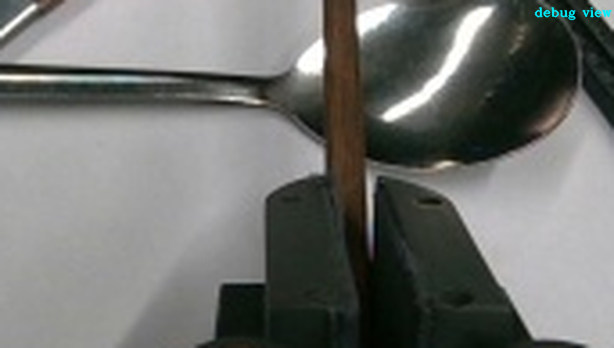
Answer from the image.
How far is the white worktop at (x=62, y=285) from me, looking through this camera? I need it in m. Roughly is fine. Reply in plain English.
I'd estimate 0.12m.
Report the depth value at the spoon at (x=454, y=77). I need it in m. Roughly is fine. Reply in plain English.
Its depth is about 0.14m.
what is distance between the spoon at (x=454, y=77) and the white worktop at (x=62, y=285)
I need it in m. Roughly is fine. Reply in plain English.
About 0.07m apart.
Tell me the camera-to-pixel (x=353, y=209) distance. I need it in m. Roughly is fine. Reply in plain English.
About 0.10m.
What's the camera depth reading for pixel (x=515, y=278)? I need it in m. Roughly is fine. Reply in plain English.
The camera is 0.13m from pixel (x=515, y=278).
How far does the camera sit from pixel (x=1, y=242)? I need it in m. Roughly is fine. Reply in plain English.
Close to 0.12m.
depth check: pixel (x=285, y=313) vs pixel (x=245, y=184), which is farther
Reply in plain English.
Pixel (x=245, y=184) lies farther out.
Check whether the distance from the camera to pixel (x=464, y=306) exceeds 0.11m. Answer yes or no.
no
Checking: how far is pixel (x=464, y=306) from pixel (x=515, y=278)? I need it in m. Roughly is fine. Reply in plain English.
Looks like 0.06m.
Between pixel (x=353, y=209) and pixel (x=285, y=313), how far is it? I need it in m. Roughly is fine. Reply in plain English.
Close to 0.03m.
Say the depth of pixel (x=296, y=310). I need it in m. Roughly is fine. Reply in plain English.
I'd say 0.07m.
